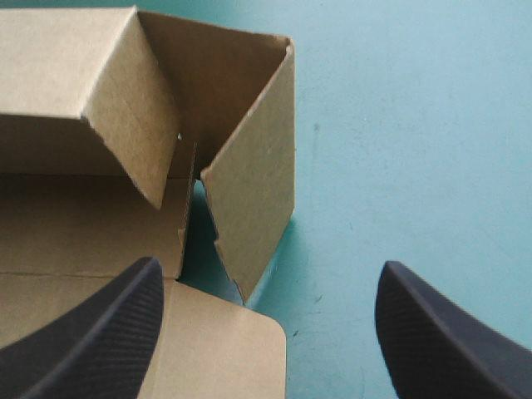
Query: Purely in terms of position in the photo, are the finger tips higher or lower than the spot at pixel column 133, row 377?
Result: In the photo, the finger tips appear higher than the spot at pixel column 133, row 377.
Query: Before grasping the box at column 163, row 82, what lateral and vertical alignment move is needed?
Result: 7.8 centimeters left and 3.3 centimeters up to line up with the box.
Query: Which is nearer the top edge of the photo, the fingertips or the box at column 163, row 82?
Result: The box at column 163, row 82 is nearer the top of the photo than the fingertips.
